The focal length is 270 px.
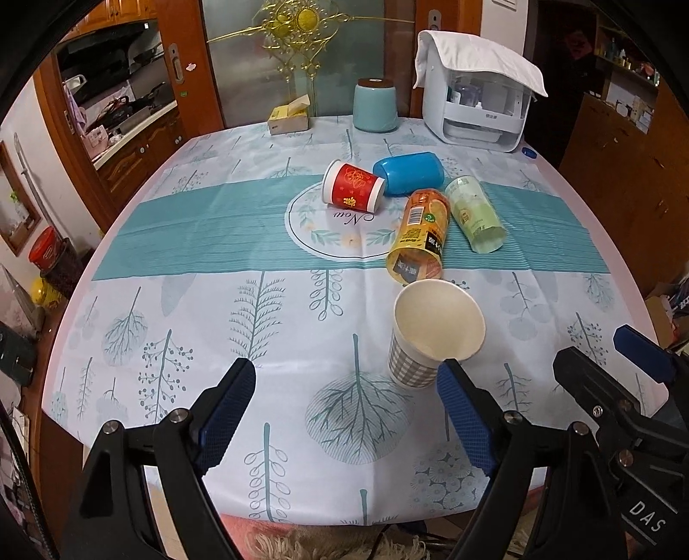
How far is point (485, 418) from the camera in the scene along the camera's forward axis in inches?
2.81

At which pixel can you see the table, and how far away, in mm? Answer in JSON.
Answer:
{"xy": [142, 241], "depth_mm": 380}

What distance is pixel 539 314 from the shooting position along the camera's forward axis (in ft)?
0.904

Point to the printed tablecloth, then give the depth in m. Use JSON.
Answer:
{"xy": [259, 310], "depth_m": 0.292}

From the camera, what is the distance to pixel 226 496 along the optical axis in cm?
17.5

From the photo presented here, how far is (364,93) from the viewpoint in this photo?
49.7 centimetres

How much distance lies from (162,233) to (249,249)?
0.199 m

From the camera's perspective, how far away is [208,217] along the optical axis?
400 mm

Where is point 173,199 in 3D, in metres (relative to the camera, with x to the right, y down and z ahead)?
(-0.354, -0.194, 0.448)

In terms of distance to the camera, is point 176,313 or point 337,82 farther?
point 337,82

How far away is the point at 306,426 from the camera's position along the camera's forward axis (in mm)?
220

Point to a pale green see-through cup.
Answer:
[476, 213]

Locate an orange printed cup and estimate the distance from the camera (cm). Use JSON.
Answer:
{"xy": [420, 239], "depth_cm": 26.5}

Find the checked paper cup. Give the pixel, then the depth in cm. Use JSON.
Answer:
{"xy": [432, 336], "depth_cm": 19.6}

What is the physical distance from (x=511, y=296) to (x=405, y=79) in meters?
0.731

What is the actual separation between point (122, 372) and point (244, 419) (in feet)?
0.622

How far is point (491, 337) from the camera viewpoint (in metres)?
0.264

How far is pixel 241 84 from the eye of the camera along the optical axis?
584 mm

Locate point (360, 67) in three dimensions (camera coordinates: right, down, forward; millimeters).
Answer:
(54, -670, 579)

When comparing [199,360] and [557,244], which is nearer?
[199,360]

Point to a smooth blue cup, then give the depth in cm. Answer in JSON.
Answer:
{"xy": [408, 173], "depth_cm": 37.3}

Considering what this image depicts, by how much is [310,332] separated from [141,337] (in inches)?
9.06

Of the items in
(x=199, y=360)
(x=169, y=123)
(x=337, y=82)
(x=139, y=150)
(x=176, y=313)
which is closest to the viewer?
(x=199, y=360)
